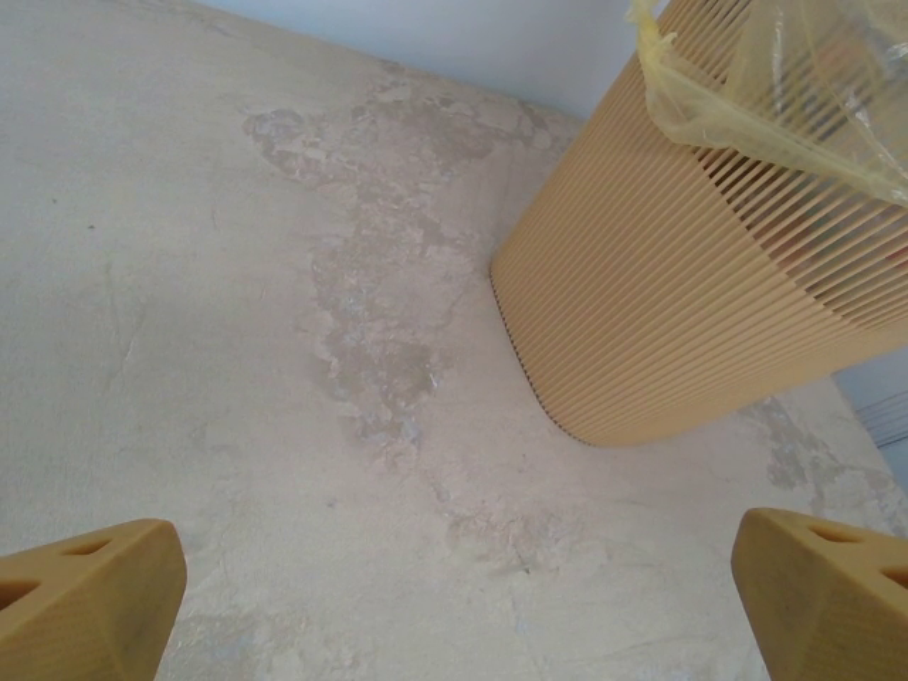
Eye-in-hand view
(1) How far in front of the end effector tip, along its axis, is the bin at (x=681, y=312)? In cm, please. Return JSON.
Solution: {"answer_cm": 21.1}
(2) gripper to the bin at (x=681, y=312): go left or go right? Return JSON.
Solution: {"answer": "right"}
